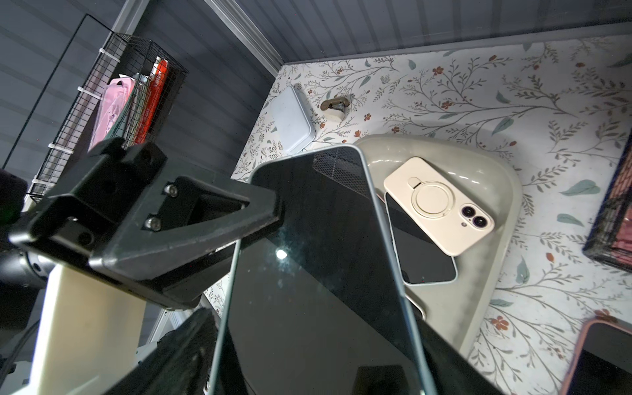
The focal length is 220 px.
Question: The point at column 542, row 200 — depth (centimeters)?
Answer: 28.8

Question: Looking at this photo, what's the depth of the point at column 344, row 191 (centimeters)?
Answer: 11.4

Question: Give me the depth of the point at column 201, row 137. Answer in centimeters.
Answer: 68.6

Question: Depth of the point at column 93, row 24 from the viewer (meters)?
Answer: 0.453

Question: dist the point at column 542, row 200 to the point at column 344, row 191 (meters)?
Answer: 0.337

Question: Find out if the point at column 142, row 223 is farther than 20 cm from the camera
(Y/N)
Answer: N

